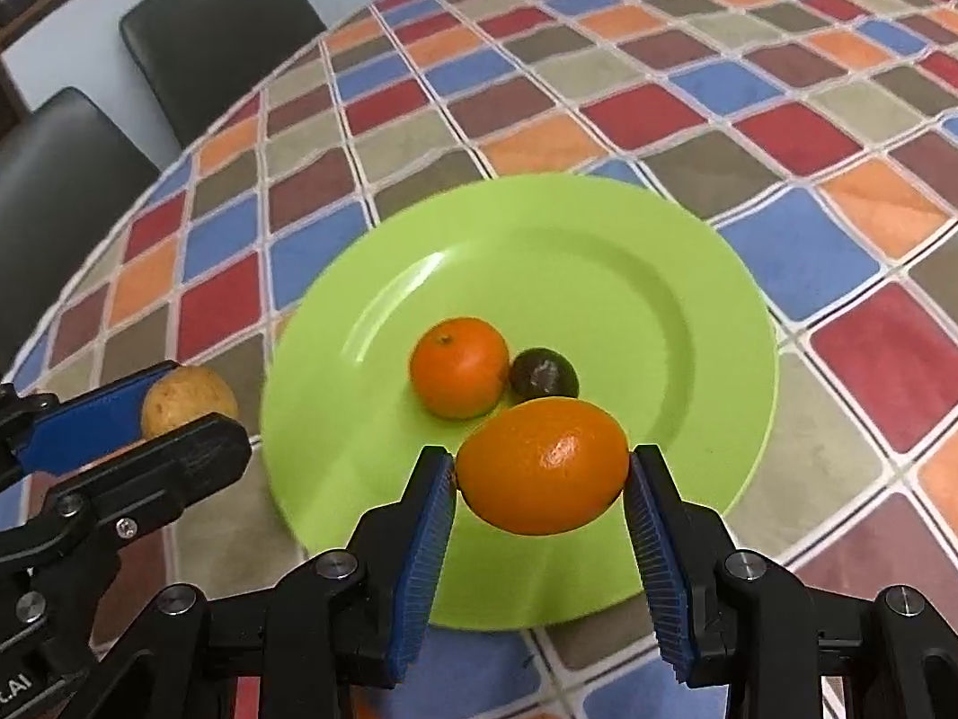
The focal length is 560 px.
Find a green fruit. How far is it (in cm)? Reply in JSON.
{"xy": [538, 371], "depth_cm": 20.5}
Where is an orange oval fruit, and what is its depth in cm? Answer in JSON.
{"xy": [548, 464], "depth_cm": 10.8}
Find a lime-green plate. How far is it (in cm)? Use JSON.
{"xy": [593, 270], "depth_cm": 26.0}
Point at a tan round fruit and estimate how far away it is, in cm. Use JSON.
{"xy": [189, 391], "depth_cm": 12.3}
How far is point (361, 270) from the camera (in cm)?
27.2
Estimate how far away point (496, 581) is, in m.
0.169
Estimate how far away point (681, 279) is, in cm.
23.8
